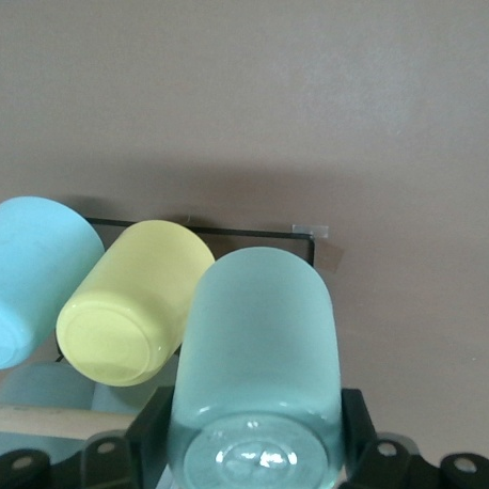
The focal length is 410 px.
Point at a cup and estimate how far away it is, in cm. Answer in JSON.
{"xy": [256, 443], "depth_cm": 12.3}
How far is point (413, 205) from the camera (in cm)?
34.2
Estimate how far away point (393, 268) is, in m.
0.360
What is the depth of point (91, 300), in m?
0.197
